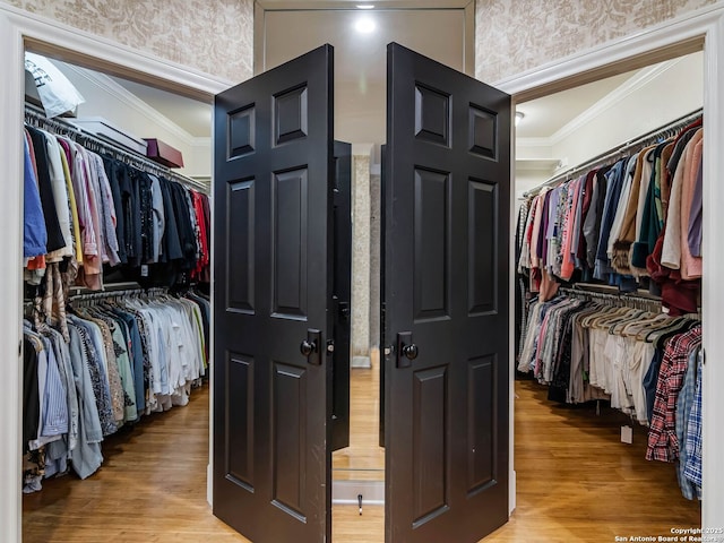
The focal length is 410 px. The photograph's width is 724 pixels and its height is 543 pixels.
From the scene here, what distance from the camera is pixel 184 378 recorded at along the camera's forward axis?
3.15m

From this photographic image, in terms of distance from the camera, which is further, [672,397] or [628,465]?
[628,465]

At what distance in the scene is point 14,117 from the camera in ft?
4.75

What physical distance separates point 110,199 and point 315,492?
6.43 ft

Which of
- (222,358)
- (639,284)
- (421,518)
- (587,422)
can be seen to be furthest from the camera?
(587,422)

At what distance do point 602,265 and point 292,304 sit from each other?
6.31ft

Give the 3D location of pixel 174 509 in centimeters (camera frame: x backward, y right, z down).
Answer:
(-203, -93, 118)

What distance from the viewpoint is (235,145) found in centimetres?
182

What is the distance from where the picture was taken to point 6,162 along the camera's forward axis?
1432mm

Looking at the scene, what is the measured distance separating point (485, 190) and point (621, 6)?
84cm

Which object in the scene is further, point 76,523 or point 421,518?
point 76,523

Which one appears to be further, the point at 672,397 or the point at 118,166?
the point at 118,166

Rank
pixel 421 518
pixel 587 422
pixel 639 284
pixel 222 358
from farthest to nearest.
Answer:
pixel 587 422 > pixel 639 284 > pixel 222 358 > pixel 421 518

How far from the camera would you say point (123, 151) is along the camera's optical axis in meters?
2.82

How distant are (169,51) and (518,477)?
2822 mm

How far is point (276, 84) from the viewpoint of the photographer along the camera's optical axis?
5.41 feet

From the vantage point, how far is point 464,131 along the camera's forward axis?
66.6 inches

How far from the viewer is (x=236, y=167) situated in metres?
1.81

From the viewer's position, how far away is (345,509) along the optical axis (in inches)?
78.4

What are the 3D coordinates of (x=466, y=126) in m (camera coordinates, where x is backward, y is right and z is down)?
(-1.70, 0.44, -0.61)

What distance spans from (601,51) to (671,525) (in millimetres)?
2148

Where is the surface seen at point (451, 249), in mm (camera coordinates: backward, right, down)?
(-1653, 365, -89)

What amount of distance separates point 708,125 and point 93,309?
3302mm
